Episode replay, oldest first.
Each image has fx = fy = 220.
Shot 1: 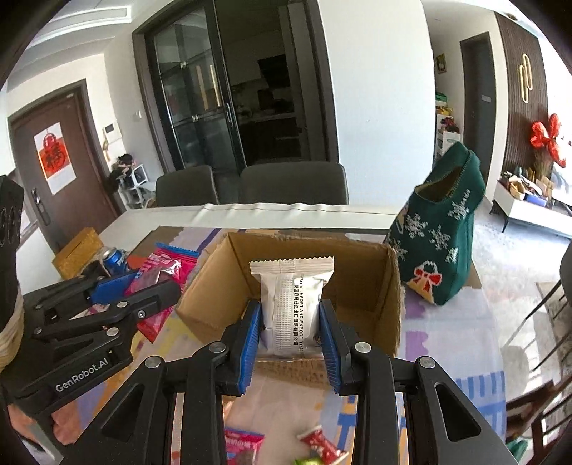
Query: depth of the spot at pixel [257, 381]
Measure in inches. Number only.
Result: 10.8
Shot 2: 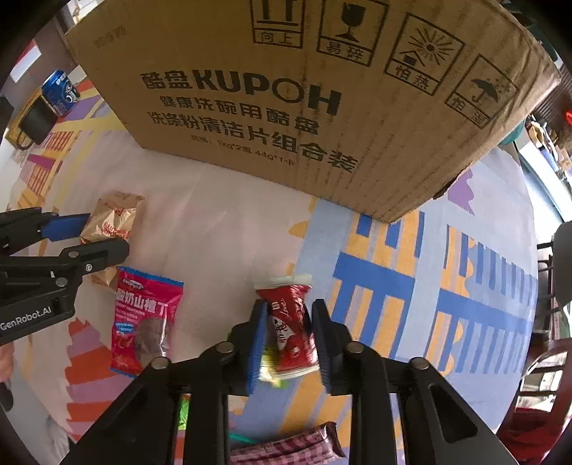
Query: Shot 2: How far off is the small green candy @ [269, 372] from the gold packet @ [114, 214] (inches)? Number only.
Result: 5.4
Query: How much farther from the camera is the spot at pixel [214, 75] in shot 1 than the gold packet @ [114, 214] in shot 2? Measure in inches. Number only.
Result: 41.1
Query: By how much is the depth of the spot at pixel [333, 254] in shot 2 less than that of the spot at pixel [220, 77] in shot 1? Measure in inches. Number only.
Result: 39.5
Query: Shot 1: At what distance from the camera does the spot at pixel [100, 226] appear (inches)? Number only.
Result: 66.6
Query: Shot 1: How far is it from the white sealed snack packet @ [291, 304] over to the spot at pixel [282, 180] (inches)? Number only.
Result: 24.6
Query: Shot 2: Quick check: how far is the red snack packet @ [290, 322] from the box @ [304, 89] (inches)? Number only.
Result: 4.2
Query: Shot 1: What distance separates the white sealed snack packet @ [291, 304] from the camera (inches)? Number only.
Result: 4.3
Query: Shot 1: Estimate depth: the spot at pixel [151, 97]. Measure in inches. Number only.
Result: 50.8
